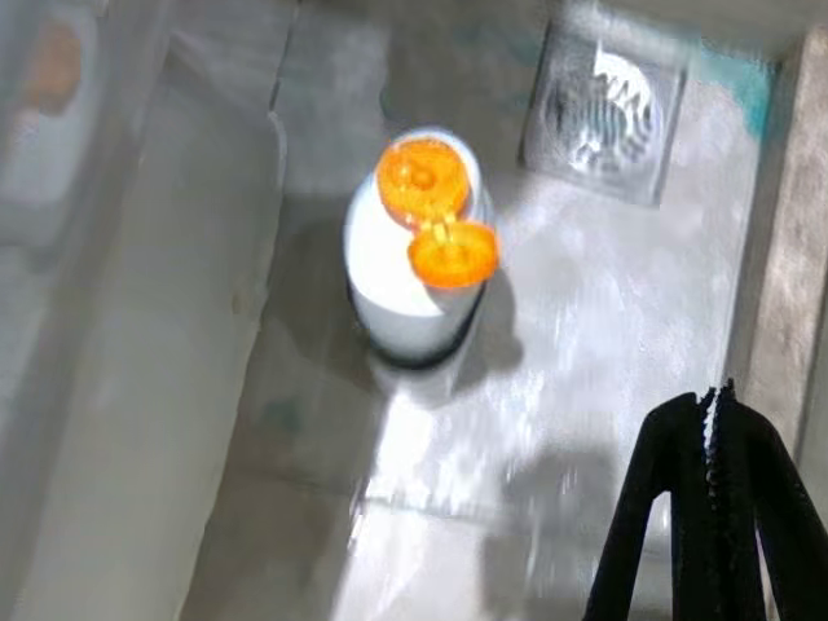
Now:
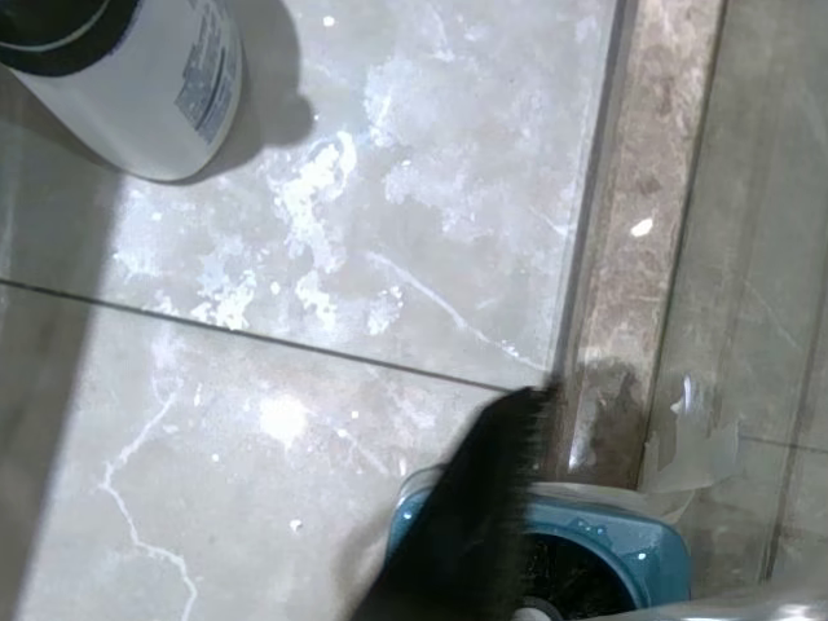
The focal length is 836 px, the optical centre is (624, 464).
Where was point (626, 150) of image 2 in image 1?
[758, 382]
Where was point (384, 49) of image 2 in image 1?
[575, 303]
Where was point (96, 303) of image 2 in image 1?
[365, 495]
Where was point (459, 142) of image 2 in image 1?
[626, 368]
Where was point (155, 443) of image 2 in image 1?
[403, 599]
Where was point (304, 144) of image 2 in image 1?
[516, 372]
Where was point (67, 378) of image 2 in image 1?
[343, 550]
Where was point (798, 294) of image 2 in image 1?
out of view
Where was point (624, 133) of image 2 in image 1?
[755, 368]
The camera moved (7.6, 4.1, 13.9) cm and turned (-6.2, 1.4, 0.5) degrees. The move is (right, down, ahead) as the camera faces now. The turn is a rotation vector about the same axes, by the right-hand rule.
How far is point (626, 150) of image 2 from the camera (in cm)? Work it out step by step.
Match in image 1: (758, 382)
Lens distortion: small
Corrected for the turn = (758, 382) rotated by (6.2, -1.4, -0.5) degrees = (738, 289)
Shift in y = 289 − 150 = 139 px
Pixels from centre = 289 − 464 = -175 px
Depth = (focal length × move down − pixels from centre × move ahead) / shift = (836 × 4.1 − (-175) × 13.9) / 139 = (3427.6 − (-2432.5)) / 139 = 5860.1 / 139 = 42.2 cm
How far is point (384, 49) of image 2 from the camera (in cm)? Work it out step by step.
Match in image 1: (575, 303)
Lens distortion: small
Corrected for the turn = (575, 303) rotated by (6.2, -1.4, -0.5) degrees = (551, 207)
Shift in x = 551 − 384 = 167 px
Pixels from centre = 551 − 624 = -73 px
Depth = (focal length × move right − pixels from centre × move ahead) / shift = (836 × 7.6 − (-73) × 13.9) / 167 = (6353.6 − (-1014.7)) / 167 = 7368.3 / 167 = 44.1 cm
